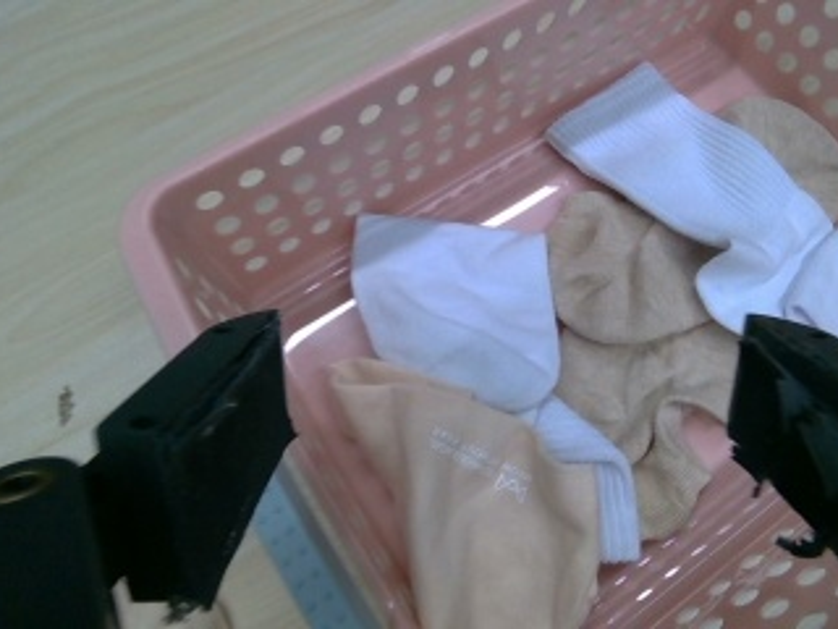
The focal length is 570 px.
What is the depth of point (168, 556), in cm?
6.5
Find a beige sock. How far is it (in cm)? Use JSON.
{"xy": [786, 132], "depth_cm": 26.4}
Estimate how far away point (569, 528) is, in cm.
19.0
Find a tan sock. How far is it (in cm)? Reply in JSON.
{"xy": [629, 386], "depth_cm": 22.8}
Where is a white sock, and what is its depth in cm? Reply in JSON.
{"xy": [695, 171], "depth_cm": 25.3}
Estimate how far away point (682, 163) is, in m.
0.254
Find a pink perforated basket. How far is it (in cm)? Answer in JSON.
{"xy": [417, 145], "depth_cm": 22.7}
